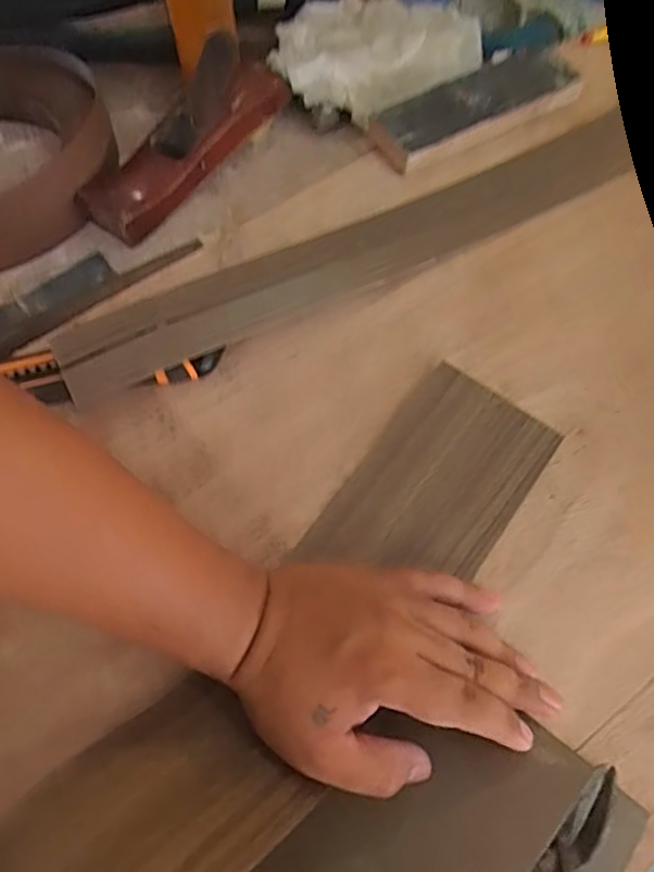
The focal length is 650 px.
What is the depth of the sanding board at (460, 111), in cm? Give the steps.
Endpoints: (379, 154), (569, 65)
Real size: about 17.1 cm
Size in pixels = sqrt((569 - 379)^2 + (154 - 65)^2) = 210 px
Distance = focal length * real size / size in pixels = 650 * 17.1 / 210 = 52.9 cm
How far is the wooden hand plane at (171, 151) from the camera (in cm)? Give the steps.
Endpoints: (259, 63), (113, 236)
Real size: about 17.3 cm
Size in pixels = sqrt((259 - 113)^2 + (236 - 63)^2) = 226 px
Distance = focal length * real size / size in pixels = 650 * 17.3 / 226 = 49.8 cm
